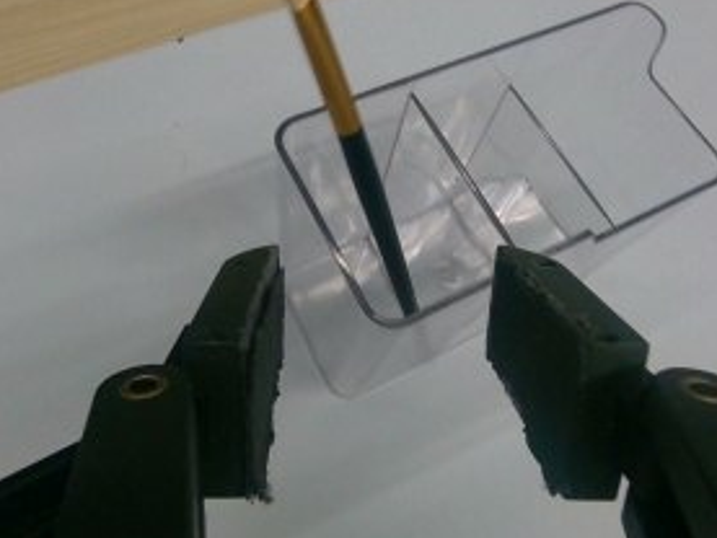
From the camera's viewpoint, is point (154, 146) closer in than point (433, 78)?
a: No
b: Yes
a: No
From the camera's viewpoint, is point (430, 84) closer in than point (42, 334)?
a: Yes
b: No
a: Yes
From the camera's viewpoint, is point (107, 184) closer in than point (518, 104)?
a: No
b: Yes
a: No
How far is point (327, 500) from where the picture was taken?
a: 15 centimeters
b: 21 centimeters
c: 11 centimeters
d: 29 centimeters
b: 21 centimeters
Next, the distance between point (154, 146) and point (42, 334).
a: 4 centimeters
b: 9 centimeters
b: 9 centimeters
